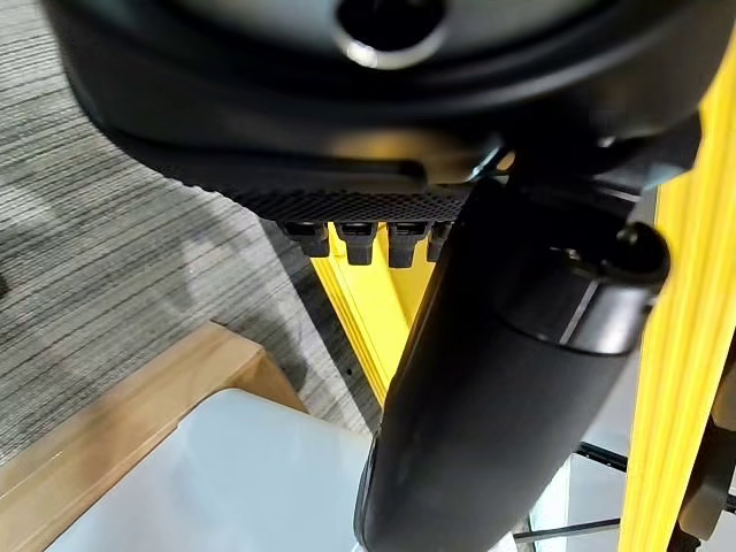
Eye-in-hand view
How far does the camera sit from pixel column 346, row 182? 6.0 centimetres.
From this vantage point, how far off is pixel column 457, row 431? 5.7 centimetres.
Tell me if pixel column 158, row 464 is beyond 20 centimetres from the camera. Yep.
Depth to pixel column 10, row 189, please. 37.3 centimetres.
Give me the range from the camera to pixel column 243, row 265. 57.0 centimetres.
